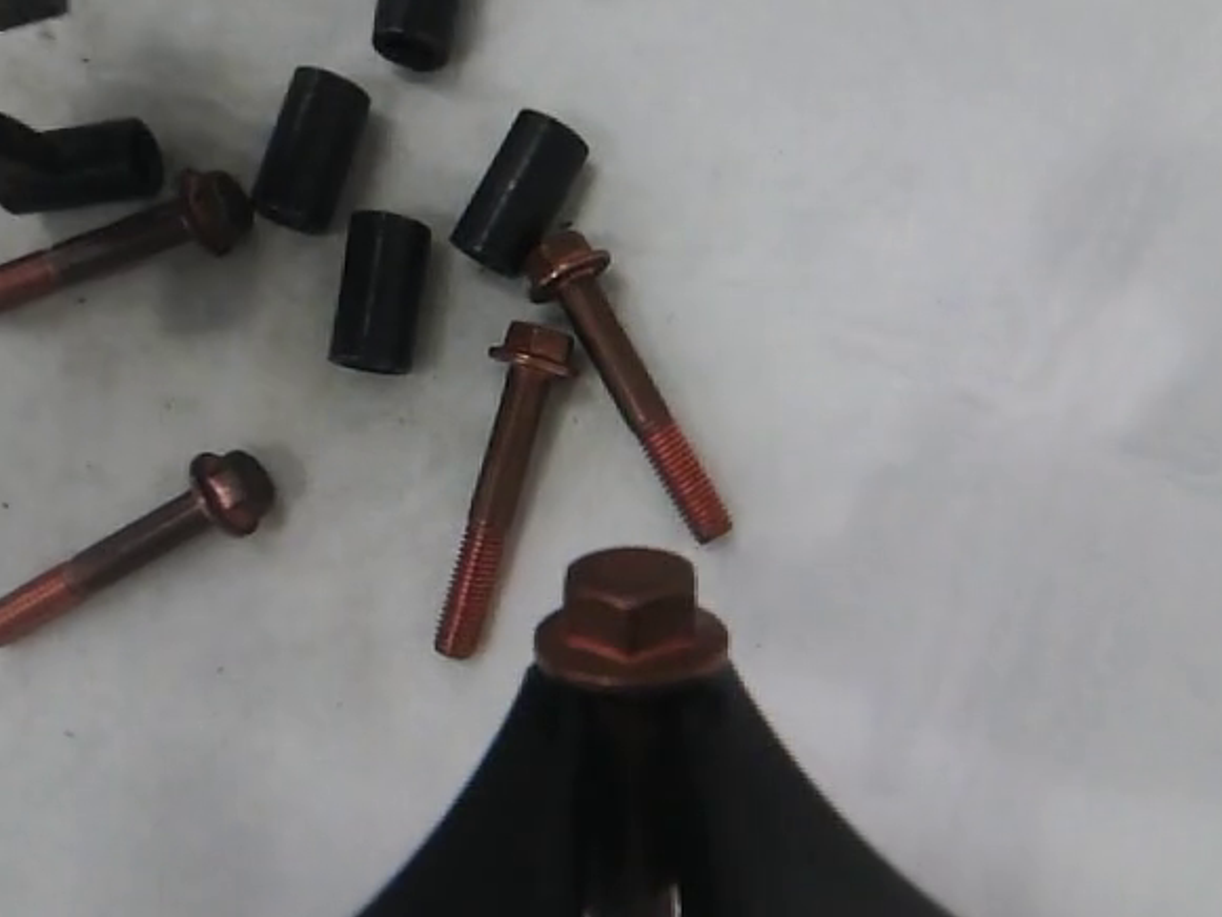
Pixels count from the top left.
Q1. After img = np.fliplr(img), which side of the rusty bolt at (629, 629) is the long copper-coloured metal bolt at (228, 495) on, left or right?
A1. Right.

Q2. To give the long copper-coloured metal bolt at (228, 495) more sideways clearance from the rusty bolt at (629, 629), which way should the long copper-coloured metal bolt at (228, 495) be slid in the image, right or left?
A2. Left.

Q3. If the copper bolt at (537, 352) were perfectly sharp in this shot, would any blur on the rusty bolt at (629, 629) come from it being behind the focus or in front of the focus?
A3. In front of the focus.

